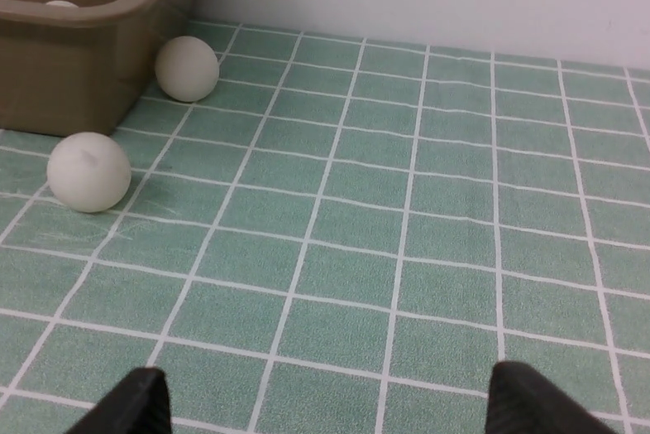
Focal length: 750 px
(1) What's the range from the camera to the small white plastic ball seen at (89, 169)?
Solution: 35.6 centimetres.
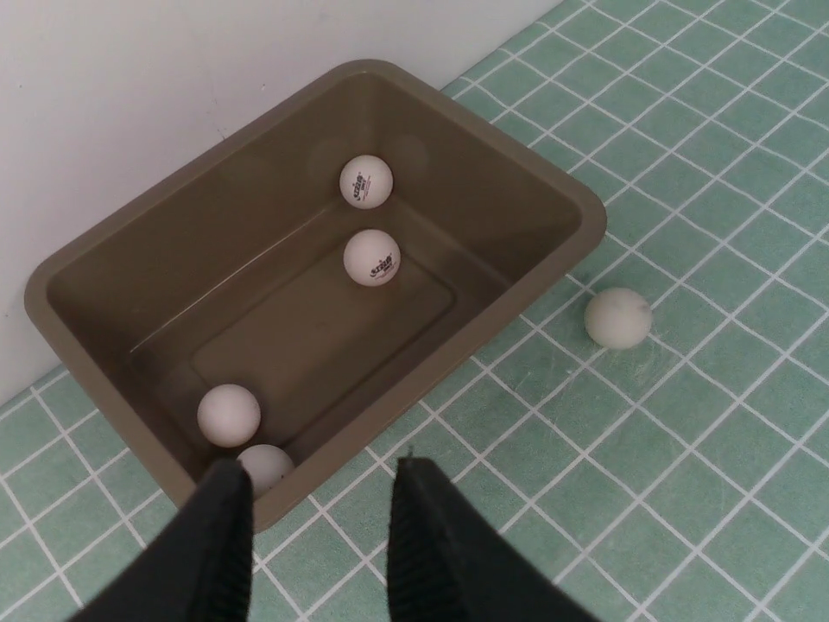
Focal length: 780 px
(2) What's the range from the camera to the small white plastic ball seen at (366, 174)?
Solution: 57.8 centimetres.
